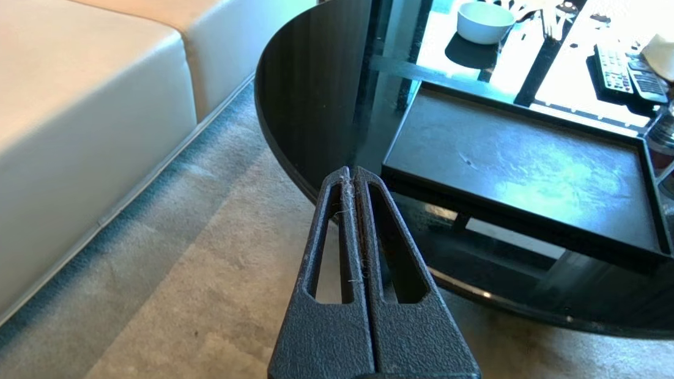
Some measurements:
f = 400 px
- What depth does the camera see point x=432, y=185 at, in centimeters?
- around 51 centimeters
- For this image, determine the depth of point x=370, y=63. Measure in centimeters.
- around 75 centimeters
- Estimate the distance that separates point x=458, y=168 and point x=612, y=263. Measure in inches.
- around 8 inches
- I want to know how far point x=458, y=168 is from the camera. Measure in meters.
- around 0.56 meters
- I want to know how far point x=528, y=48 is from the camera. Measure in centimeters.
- around 86 centimeters
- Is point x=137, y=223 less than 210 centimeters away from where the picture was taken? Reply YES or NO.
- YES
